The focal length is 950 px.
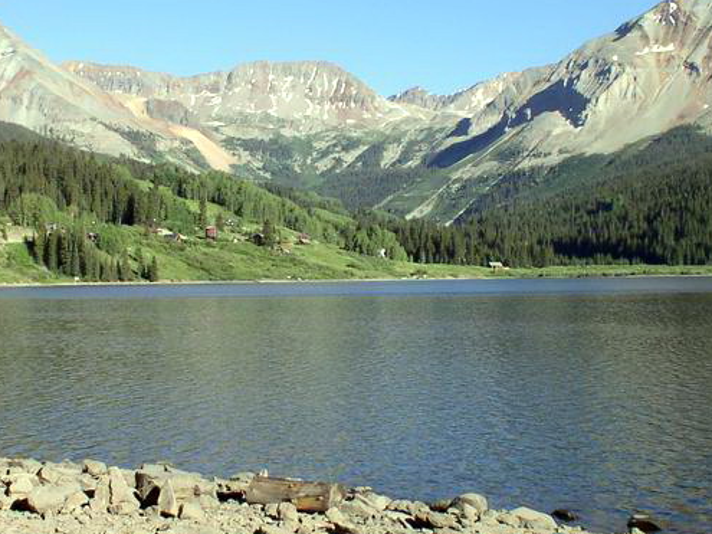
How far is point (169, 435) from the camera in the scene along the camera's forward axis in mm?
46530

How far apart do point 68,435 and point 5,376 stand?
23.2 m

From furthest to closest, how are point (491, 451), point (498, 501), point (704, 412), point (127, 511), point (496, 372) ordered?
point (496, 372) → point (704, 412) → point (491, 451) → point (498, 501) → point (127, 511)

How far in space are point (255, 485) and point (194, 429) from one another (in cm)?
1807

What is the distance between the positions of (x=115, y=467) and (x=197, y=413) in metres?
16.0

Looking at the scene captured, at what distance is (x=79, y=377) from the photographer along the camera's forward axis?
66.9 metres

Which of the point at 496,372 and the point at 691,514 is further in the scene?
the point at 496,372

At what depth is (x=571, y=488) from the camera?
120ft

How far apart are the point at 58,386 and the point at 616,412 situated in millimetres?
35336

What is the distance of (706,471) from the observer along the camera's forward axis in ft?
128

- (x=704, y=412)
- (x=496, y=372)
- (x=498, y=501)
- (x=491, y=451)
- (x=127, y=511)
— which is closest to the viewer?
(x=127, y=511)

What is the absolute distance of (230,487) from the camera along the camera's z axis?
107ft

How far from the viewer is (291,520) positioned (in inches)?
1113

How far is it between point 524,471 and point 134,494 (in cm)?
1679

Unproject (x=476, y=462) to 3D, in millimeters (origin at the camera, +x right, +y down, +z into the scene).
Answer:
(5019, 8252, 40863)

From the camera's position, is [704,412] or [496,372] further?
[496,372]

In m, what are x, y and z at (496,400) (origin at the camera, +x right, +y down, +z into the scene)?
(8.19, 7.87, 56.96)

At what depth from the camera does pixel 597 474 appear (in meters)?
38.6

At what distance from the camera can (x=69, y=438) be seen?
4568 cm

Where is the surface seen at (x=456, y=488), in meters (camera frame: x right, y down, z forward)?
(3.73, 8.35, 36.48)

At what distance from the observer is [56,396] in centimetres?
5835

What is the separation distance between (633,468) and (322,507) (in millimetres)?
15530

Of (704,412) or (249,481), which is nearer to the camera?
(249,481)
